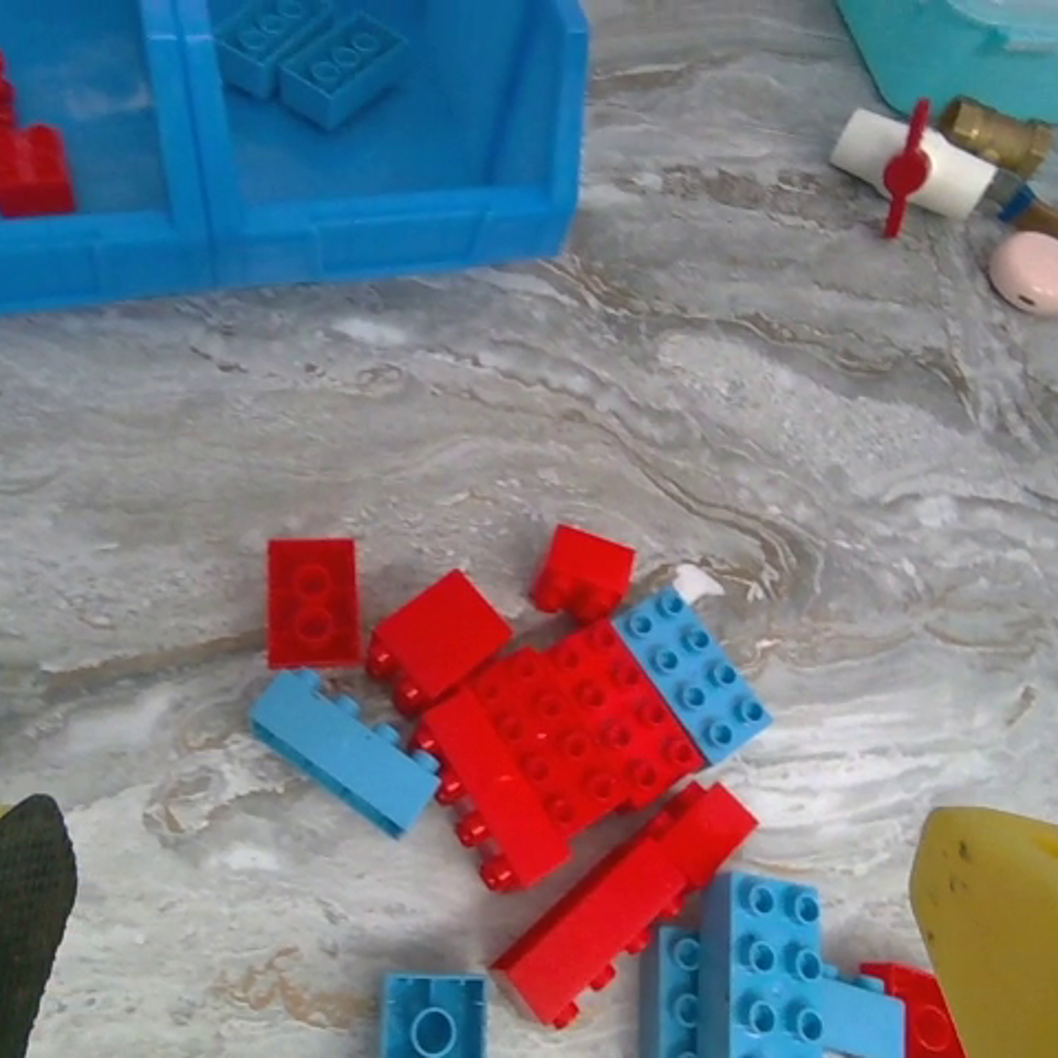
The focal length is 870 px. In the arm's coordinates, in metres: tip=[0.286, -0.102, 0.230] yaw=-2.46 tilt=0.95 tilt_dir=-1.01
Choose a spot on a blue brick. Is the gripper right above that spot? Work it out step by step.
Blue brick: at (316, 728)
Spot straight below the gripper: (379, 945)
Error right in the image ≈ -0.025 m
Error up in the image ≈ 0.061 m
Image right, in the arm's axes = (cos(yaw), sin(yaw)) = (cos(-2.46), sin(-2.46)) = (-0.777, -0.630)
Image up, in the arm's axes = (-sin(yaw), cos(yaw)) = (0.630, -0.777)
Move = error right × image right + error up × image up = -0.025 × (-0.777, -0.630) + 0.061 × (0.630, -0.777) = (0.058, -0.032) m
Target = tip + move = (0.286, -0.102) + (0.058, -0.032) = (0.344, -0.134) m
Length of the move = √(0.058² + (-0.032)²) = 0.066 m
Lined up (within 0.02 m)? 0.066 ≥ 0.02, so no
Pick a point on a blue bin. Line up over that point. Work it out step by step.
Blue bin: at (208, 186)
Spot straight below the gripper: (379, 945)
Error right in the image ≈ -0.081 m
Error up in the image ≈ 0.248 m
Image right, in the arm's axes = (cos(yaw), sin(yaw)) = (cos(-2.46), sin(-2.46)) = (-0.777, -0.630)
Image up, in the arm's axes = (-sin(yaw), cos(yaw)) = (0.630, -0.777)
Move = error right × image right + error up × image up = -0.081 × (-0.777, -0.630) + 0.248 × (0.630, -0.777) = (0.219, -0.142) m
Target = tip + move = (0.286, -0.102) + (0.219, -0.142) = (0.505, -0.244) m
Length of the move = √(0.219² + (-0.142)²) = 0.261 m
Lined up before moving (within 0.02 m)? 0.261 ≥ 0.02, so no
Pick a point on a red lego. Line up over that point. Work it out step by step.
Red lego: at (316, 622)
Spot straight below the gripper: (379, 945)
Error right in the image ≈ -0.028 m
Error up in the image ≈ 0.102 m
Image right, in the arm's axes = (cos(yaw), sin(yaw)) = (cos(-2.46), sin(-2.46)) = (-0.777, -0.630)
Image up, in the arm's axes = (-sin(yaw), cos(yaw)) = (0.630, -0.777)
Move = error right × image right + error up × image up = -0.028 × (-0.777, -0.630) + 0.102 × (0.630, -0.777) = (0.086, -0.062) m
Target = tip + move = (0.286, -0.102) + (0.086, -0.062) = (0.372, -0.164) m
Length of the move = √(0.086² + (-0.062)²) = 0.106 m
Lined up before moving (within 0.02 m)? 0.106 ≥ 0.02, so no
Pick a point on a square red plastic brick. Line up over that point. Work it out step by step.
Square red plastic brick: at (27, 166)
Spot straight below the gripper: (379, 945)
Error right in the image ≈ -0.167 m
Error up in the image ≈ 0.295 m
Image right, in the arm's axes = (cos(yaw), sin(yaw)) = (cos(-2.46), sin(-2.46)) = (-0.777, -0.630)
Image up, in the arm's axes = (-sin(yaw), cos(yaw)) = (0.630, -0.777)
Move = error right × image right + error up × image up = -0.167 × (-0.777, -0.630) + 0.295 × (0.630, -0.777) = (0.316, -0.124) m
Target = tip + move = (0.286, -0.102) + (0.316, -0.124) = (0.602, -0.226) m
Length of the move = √(0.316² + (-0.124)²) = 0.339 m
Lined up before moving (within 0.02 m)? 0.339 ≥ 0.02, so no
